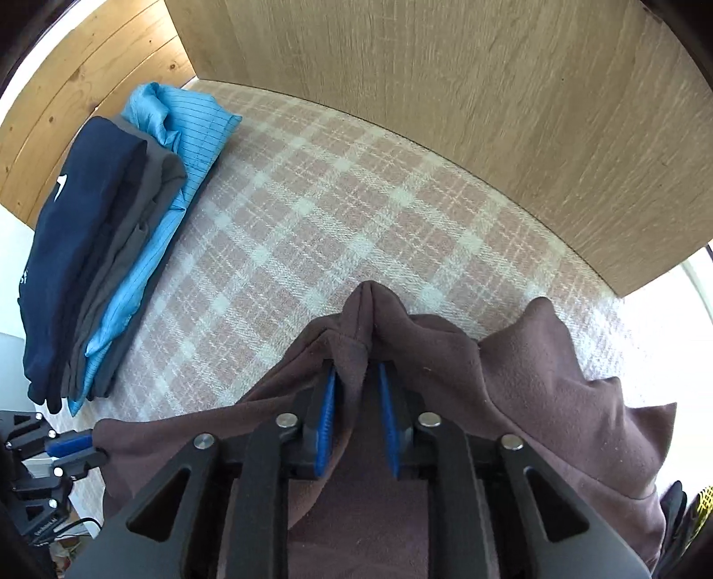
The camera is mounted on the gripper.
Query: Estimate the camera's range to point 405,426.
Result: 71 mm
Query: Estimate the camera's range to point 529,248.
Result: 160 mm
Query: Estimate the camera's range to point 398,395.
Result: 87 mm
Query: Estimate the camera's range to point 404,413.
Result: 78 mm
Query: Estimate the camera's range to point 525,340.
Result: 105 mm
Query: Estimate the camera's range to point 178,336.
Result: 180 mm
